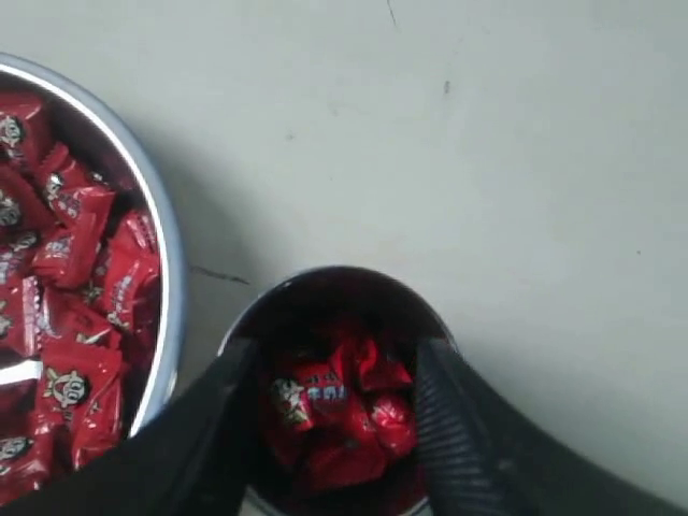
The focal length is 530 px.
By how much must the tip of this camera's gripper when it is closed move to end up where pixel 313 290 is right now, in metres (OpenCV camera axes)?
(-0.008, -0.015, 0.036)

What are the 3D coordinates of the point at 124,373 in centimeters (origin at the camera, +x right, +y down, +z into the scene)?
(-7.6, 4.8, 18.6)

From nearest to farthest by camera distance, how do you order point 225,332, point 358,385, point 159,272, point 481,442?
point 481,442
point 358,385
point 159,272
point 225,332

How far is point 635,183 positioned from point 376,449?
17.8 cm

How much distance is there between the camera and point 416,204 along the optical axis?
240 mm

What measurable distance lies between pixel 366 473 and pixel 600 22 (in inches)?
10.10

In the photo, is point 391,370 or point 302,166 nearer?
point 391,370

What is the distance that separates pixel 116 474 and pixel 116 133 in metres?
0.165

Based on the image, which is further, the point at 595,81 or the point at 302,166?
the point at 595,81

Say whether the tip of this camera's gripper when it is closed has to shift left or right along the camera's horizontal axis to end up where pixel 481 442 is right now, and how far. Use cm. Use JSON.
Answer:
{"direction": "right", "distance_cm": 2.1}

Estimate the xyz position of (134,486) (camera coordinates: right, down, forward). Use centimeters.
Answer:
(-2.5, 3.0, 6.4)

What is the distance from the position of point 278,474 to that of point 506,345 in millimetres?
112

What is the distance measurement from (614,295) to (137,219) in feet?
0.661

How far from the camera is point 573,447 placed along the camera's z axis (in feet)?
0.674

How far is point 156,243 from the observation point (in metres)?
0.194

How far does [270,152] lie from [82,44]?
0.112m

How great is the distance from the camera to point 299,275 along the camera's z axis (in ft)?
0.481

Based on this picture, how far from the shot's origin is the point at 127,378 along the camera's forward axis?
187 mm

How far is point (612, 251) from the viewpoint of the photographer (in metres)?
0.235

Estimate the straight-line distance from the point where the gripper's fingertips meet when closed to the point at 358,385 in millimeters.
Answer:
46

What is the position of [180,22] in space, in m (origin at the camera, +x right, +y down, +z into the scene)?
(-0.083, -0.109, 0.273)

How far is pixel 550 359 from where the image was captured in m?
0.217

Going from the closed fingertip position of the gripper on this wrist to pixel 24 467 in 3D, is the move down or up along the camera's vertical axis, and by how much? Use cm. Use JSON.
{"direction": "down", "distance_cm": 4.4}

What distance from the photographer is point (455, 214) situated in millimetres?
239

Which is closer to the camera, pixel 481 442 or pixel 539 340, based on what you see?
pixel 481 442

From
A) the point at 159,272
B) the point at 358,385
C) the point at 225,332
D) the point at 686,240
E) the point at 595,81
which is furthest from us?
the point at 595,81

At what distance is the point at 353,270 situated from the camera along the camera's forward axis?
0.149m
